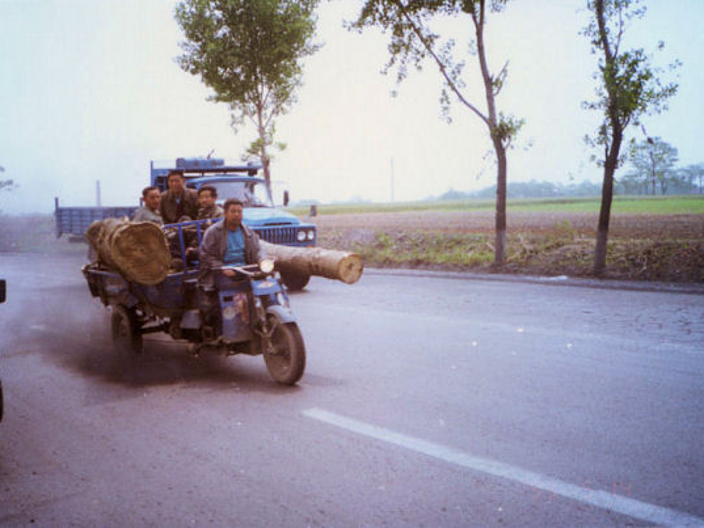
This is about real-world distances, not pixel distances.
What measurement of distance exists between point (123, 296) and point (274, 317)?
280 cm

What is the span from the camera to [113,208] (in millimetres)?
18182

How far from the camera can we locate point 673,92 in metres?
14.4

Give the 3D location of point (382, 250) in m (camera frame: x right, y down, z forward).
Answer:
(1.04, -0.45, 22.74)

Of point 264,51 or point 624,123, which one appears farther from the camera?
point 264,51

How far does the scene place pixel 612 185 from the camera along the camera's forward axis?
15.8 metres

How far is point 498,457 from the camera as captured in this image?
174 inches

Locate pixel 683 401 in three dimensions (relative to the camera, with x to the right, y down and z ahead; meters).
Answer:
(2.80, 1.16, 5.54)

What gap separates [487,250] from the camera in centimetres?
2019

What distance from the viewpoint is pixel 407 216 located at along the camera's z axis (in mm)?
56795

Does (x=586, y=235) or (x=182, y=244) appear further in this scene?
(x=586, y=235)

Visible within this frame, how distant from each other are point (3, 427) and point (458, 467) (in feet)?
12.4

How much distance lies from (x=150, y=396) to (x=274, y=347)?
1265mm

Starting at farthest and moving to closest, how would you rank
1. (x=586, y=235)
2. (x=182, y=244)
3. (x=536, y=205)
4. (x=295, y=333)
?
(x=536, y=205) → (x=586, y=235) → (x=182, y=244) → (x=295, y=333)

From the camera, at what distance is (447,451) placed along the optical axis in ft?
14.9

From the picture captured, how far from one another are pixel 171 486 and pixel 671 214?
139 feet

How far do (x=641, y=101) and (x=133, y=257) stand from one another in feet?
39.5

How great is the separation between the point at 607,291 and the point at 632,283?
3.71 ft

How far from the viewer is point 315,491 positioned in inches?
157

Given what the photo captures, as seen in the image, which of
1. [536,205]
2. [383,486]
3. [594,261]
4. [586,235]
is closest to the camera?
[383,486]

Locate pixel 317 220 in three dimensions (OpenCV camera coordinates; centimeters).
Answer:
(-257, -326, 4975)

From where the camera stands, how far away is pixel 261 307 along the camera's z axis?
260 inches

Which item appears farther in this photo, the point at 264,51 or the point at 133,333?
the point at 264,51
